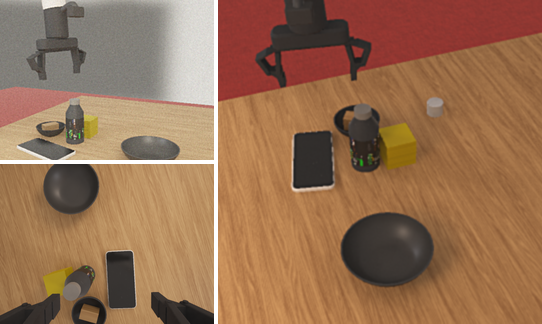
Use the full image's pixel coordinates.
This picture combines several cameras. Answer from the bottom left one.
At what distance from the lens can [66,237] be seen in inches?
13.69

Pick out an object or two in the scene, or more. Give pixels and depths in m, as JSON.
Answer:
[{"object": "phone", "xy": [120, 279], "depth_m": 0.333}, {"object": "bowl", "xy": [91, 303], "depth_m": 0.341}, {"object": "bottle", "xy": [78, 283], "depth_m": 0.236}, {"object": "block", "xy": [89, 313], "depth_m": 0.310}, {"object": "cube", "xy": [56, 280], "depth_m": 0.292}]

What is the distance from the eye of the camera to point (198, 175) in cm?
33.3

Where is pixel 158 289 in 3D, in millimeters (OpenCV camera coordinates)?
(142, 126, 337)

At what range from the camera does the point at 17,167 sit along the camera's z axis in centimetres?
35.3

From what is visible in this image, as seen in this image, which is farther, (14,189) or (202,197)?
(14,189)

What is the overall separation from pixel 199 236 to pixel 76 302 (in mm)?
372

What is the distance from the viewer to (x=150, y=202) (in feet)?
1.110

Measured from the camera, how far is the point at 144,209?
0.339m

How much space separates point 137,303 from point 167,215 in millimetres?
258

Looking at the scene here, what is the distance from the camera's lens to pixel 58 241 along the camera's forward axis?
0.349 meters

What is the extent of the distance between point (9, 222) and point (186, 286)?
0.528 meters

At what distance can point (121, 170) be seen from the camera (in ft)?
1.120

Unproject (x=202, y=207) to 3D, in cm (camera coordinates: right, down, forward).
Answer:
(26.0, -9.9, 33.2)

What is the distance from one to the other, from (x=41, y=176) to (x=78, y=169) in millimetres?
116

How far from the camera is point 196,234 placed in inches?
13.12
